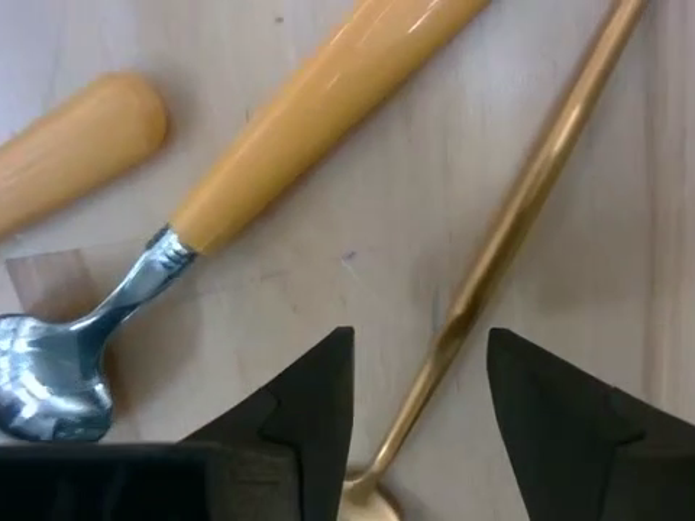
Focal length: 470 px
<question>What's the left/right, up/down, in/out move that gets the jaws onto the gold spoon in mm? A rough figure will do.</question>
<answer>31 mm right / 50 mm up / 12 mm forward</answer>
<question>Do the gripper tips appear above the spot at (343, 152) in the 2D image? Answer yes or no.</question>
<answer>no</answer>
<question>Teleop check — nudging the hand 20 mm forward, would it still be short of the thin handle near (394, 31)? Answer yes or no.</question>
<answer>no</answer>
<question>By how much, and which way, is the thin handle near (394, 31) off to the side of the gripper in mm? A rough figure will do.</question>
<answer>7 mm left</answer>
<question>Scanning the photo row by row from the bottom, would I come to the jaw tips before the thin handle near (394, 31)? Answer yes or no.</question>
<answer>yes</answer>
